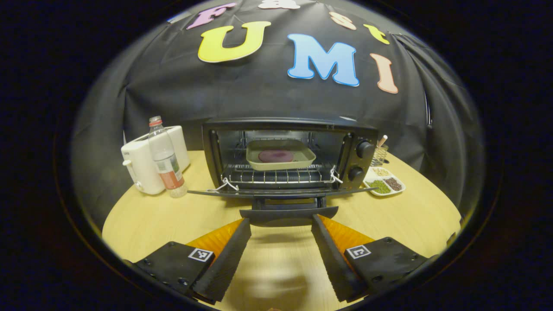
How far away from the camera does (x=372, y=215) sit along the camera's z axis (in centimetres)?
24.8

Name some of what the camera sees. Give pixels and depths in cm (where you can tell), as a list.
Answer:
- round wooden table (410,216)
- white toaster (138,166)
- small wire holder (379,154)
- black electric oven (285,129): 22.4 cm
- water bottle (166,159)
- door handle (288,213): 15.1 cm

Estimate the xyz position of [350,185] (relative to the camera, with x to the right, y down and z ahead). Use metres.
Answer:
(0.177, 0.074, 0.293)

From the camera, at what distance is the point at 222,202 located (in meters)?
0.30

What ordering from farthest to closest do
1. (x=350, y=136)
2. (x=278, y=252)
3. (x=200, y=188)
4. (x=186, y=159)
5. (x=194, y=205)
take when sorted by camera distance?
(x=186, y=159)
(x=200, y=188)
(x=194, y=205)
(x=350, y=136)
(x=278, y=252)

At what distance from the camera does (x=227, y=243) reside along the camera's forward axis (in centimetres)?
8.7

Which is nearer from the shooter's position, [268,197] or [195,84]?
[268,197]

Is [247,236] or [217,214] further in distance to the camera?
[217,214]

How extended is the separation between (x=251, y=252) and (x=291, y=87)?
606mm

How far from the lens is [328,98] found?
1.687ft

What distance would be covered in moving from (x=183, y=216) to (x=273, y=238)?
214mm

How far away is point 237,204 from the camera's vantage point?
0.30 meters

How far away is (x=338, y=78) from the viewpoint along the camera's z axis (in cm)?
47.5

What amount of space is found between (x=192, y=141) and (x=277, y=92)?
45.6 cm

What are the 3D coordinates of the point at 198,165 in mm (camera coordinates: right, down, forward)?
(-295, 33, 465)

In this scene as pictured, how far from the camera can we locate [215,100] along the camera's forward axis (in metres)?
0.49

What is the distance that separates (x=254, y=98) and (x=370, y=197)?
567 mm

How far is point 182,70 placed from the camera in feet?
1.27
